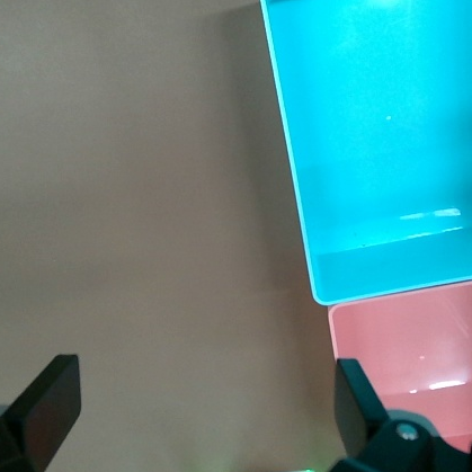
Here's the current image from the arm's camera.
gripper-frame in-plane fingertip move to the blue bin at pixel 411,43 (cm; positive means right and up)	(+19.9, +20.2)
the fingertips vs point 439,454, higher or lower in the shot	higher
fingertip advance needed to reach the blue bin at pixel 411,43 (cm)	32.9
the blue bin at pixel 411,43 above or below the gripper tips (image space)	above
